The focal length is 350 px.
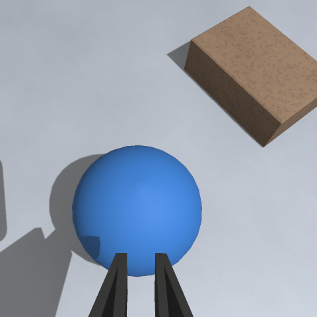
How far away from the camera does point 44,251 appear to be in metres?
0.172

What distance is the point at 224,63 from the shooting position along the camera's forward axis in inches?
7.88

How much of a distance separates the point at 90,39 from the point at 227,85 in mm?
98

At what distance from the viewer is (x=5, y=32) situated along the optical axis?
0.762 feet

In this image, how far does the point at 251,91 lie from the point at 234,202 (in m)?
0.060

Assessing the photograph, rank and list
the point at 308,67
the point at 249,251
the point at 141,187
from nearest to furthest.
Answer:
1. the point at 141,187
2. the point at 249,251
3. the point at 308,67

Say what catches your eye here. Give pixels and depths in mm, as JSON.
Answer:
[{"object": "ball", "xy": [136, 208], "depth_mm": 129}, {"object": "box", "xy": [257, 74], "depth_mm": 199}]

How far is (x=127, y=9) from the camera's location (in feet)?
0.823

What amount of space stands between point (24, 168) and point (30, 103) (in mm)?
43

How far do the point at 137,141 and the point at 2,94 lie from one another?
88mm

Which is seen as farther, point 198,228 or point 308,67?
point 308,67

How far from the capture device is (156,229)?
0.130 meters

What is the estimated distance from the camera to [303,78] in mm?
200

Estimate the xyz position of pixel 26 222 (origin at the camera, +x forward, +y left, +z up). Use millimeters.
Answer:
(178, 67, -33)

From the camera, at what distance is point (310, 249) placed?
0.610 ft

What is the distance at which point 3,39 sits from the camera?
9.01 inches

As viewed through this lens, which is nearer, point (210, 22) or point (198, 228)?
point (198, 228)

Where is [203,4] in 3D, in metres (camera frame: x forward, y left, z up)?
(0.260, -0.033, 0.112)
